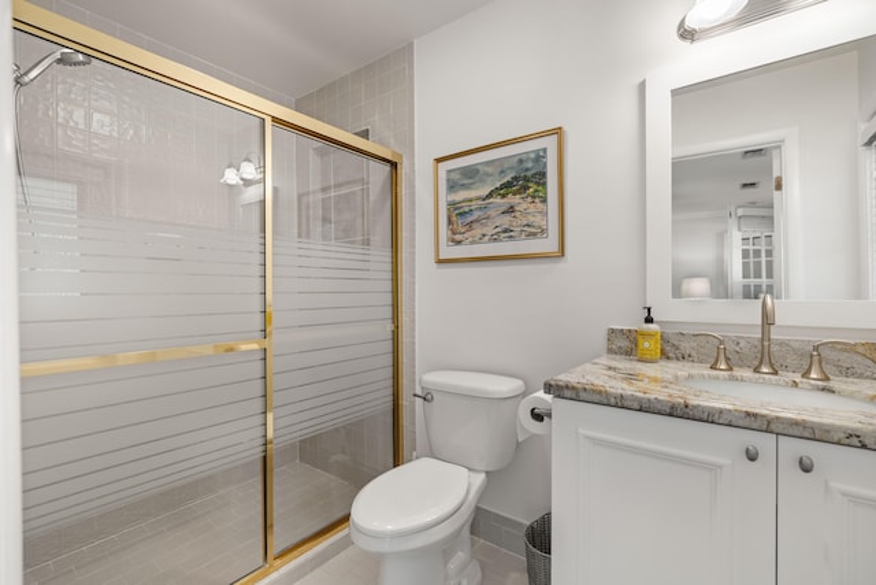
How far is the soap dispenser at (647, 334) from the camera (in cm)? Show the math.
Endpoints: (648, 306), (648, 362)
Real size ≈ 18.7 cm
Apparent size = 362 - 306 = 56 px
Focal length ≈ 410 px
Depth = focal length × real size / apparent size = 410 × 18.7 / 56 = 136.9 cm
